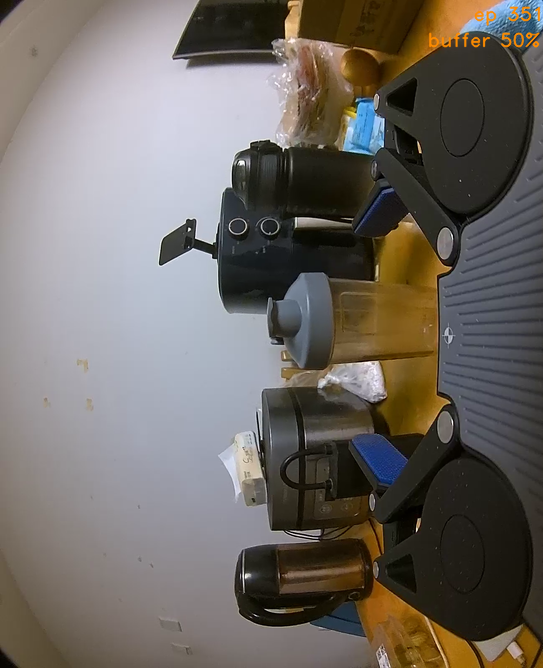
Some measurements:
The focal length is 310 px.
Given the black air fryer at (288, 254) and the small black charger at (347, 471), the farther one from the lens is the black air fryer.
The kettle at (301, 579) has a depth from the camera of 462 mm.
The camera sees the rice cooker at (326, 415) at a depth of 484 mm.
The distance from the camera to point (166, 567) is 880 mm.
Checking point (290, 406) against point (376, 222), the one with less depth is point (376, 222).
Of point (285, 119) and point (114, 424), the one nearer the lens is point (285, 119).
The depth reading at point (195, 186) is 968 mm.
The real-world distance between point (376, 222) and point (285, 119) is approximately 606 mm.
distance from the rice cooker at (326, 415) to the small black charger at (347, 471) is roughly 154 mm
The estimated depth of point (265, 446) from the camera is 522 mm.
